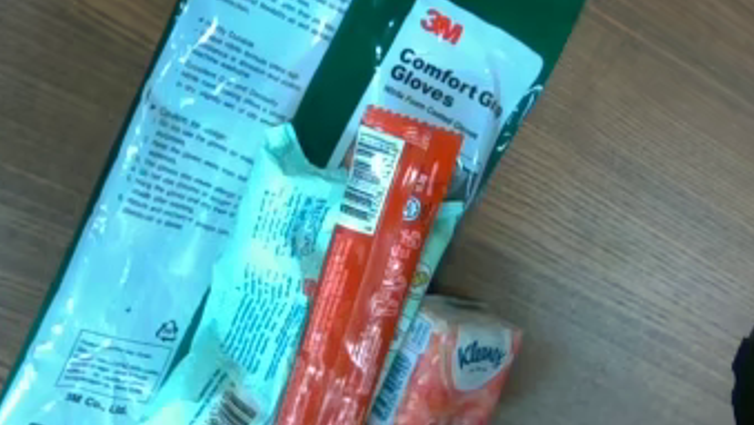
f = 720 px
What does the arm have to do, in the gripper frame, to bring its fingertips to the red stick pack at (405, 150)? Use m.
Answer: Right 0.015m, down 0.039m, forward 0.131m
